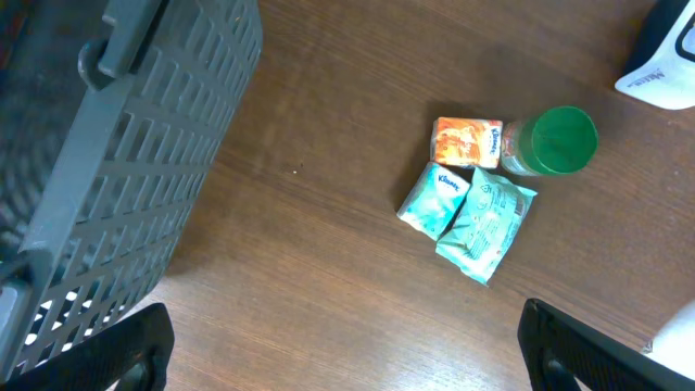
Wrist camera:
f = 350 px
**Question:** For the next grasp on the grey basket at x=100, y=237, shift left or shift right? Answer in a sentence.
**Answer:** The side of the gripper that the grey basket is on is the left.

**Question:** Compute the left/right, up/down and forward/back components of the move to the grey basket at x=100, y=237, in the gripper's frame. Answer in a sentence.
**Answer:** The hand-frame displacement from the fingertips to the grey basket at x=100, y=237 is 0.151 meters to the left, 0.044 meters down and 0.110 meters forward.

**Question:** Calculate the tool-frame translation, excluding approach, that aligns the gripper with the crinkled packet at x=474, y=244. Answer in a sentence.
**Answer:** To center the crinkled packet at x=474, y=244 on the tool axis, the gripper moves 0.136 meters to the right and 0.144 meters down.

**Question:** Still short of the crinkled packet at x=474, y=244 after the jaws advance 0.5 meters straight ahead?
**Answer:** no

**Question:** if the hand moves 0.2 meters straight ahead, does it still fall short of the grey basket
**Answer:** no

